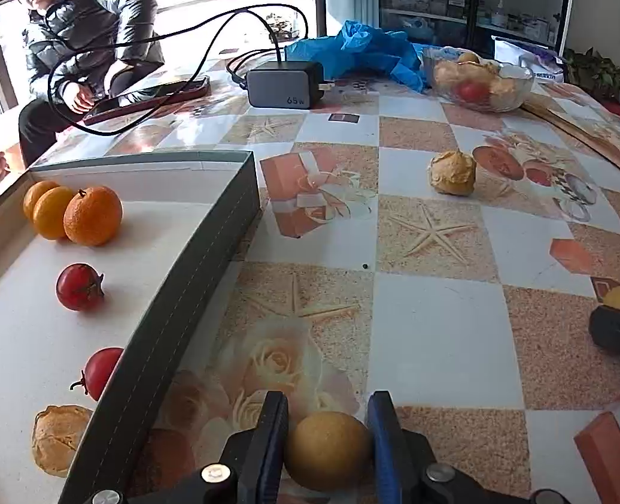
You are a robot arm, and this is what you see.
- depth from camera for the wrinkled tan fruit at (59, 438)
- Roughly 90 mm.
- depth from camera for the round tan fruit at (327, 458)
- Roughly 90 mm.
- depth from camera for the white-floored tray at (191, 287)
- Roughly 142 mm.
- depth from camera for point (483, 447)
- Roughly 106 mm.
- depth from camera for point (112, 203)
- Roughly 192 mm.
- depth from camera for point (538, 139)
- Roughly 296 mm.
